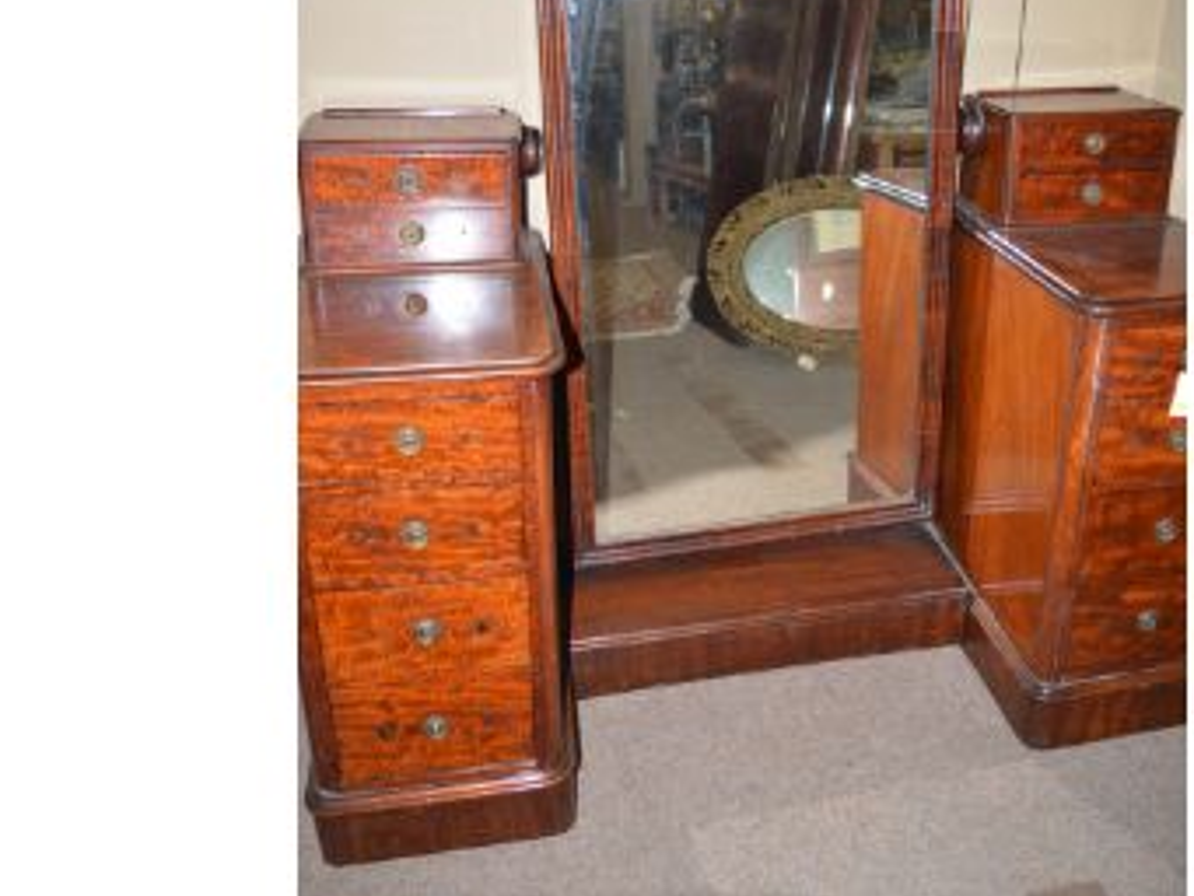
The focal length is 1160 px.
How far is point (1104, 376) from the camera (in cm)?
166.1
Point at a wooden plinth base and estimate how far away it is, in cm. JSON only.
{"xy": [761, 607], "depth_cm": 202.8}
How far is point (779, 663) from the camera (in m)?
2.06
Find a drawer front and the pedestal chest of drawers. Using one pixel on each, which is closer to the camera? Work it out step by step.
Drawer front: at (411, 533), depth ~ 151.8 cm
Pedestal chest of drawers: at (1069, 467), depth ~ 172.1 cm
Compare the depths: 151.8 < 172.1
Answer: drawer front
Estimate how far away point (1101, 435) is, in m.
1.70
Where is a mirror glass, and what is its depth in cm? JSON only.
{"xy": [740, 82], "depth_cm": 191.9}
